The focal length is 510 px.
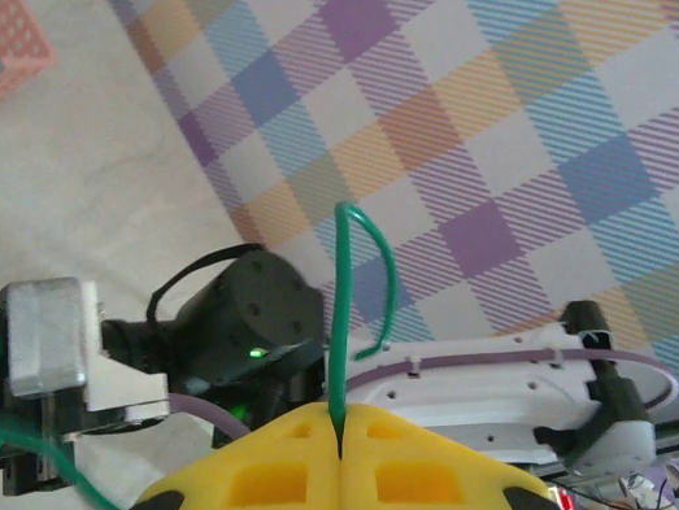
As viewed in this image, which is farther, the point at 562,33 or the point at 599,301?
the point at 599,301

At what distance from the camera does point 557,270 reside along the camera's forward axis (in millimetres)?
688

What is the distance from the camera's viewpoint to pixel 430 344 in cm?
35.5

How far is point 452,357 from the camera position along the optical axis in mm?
347

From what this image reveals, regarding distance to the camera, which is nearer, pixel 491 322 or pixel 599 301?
pixel 599 301

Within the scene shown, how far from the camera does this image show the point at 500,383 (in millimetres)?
336

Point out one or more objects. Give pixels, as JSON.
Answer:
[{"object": "green cable", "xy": [342, 305]}]

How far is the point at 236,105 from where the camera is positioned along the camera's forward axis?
2.599ft

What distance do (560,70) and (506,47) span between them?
72 mm

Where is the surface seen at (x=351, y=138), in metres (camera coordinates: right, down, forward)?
(0.017, -0.171, 0.740)

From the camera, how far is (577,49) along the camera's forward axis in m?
0.61

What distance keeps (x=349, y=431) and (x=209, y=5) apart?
0.82m

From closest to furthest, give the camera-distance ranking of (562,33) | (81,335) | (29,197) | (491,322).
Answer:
(81,335) → (29,197) → (562,33) → (491,322)

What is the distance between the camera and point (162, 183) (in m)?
0.67

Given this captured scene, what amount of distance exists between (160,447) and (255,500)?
48.8 centimetres

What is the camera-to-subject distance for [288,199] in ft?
2.63

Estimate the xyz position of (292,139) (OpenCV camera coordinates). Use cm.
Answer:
(-7.1, -17.6, 77.3)

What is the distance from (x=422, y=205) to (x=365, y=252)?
0.12 meters
